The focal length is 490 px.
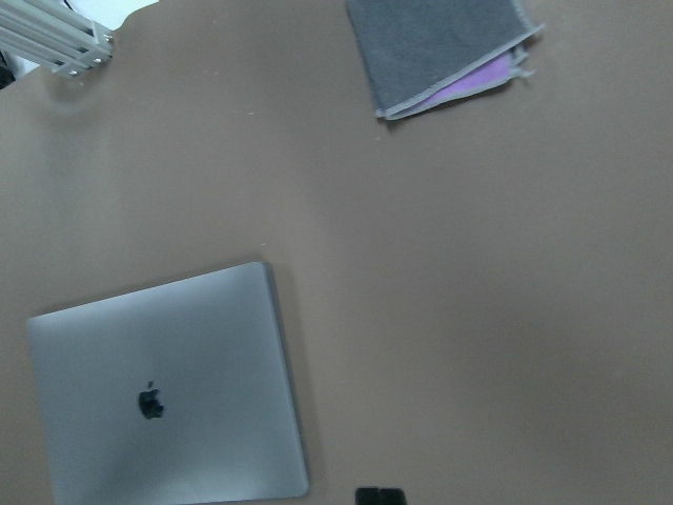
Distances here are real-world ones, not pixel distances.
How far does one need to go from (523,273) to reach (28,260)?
52.0cm

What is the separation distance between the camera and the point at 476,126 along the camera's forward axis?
1.269 feet

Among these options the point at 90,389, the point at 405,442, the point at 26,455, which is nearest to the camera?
the point at 405,442

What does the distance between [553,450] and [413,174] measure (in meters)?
0.24

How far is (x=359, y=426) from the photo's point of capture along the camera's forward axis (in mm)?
422

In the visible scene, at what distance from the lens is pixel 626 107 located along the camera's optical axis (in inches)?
13.85

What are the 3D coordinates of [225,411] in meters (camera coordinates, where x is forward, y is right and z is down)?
(0.457, -0.106, 0.151)

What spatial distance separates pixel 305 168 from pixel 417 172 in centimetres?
10.1

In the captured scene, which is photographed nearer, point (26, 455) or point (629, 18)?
point (629, 18)

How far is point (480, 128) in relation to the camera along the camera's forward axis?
0.39m

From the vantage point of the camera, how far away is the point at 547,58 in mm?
369

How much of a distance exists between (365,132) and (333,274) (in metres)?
0.13

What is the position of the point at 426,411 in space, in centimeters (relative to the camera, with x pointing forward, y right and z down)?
(40.3, 7.3, 13.3)

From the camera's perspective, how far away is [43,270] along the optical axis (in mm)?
539

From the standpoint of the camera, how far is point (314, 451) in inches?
17.07

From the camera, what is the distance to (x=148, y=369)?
486 mm

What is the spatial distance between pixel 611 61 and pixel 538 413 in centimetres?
26.9

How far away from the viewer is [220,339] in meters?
0.46

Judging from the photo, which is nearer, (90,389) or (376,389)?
(376,389)

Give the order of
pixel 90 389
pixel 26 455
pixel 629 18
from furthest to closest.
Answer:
pixel 26 455
pixel 90 389
pixel 629 18

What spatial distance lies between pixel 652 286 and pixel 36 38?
0.56 metres

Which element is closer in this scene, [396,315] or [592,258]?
[592,258]

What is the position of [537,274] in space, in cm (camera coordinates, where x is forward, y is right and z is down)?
(37.4, 15.4, 1.8)
